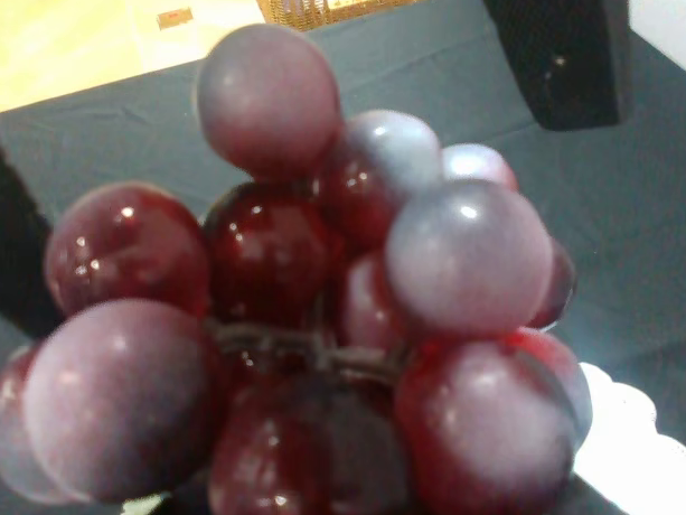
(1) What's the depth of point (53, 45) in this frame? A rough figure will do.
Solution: 1.6 m
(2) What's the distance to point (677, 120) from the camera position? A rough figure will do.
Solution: 0.5 m
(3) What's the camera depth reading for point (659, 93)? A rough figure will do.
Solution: 0.5 m
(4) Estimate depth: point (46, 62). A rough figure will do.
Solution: 1.6 m
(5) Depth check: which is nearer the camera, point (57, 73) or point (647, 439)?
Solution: Point (647, 439)
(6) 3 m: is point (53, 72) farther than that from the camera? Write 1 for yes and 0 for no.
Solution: 0
